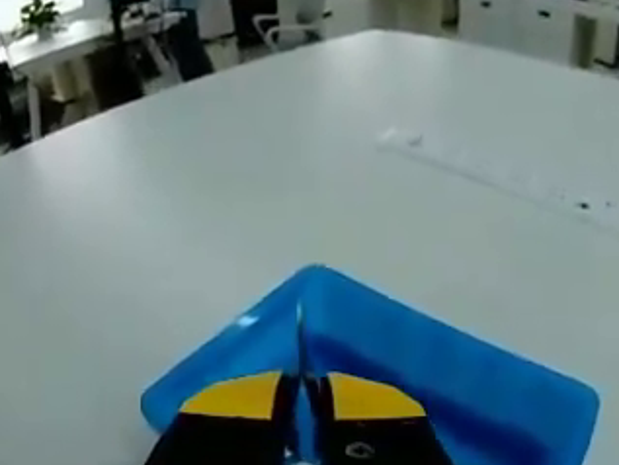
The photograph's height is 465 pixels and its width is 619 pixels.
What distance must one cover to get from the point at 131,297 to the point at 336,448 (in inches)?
9.82

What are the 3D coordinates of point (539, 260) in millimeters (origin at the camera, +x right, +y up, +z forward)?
(175, -27, 282)

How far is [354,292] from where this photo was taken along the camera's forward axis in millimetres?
209

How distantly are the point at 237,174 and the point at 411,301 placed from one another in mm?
231

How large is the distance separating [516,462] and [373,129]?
396 millimetres

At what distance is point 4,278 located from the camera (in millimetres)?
295

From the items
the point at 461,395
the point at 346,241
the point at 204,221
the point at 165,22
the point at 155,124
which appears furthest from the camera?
the point at 165,22

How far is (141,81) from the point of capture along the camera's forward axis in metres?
1.879

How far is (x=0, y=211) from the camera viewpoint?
38.3cm

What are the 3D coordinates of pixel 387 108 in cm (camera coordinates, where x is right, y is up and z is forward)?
(10.7, 16.6, 53.6)

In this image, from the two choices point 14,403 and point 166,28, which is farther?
point 166,28

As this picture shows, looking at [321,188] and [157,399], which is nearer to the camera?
[157,399]

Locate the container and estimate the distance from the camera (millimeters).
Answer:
[471,385], 182 millimeters

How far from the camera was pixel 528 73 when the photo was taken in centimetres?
65.6

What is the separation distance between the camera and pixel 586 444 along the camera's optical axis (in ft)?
0.402

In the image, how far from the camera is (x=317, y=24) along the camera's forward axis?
76.96 inches

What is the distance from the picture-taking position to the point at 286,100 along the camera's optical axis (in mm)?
585

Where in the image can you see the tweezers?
(299, 358)

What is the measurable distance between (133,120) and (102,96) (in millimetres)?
1978
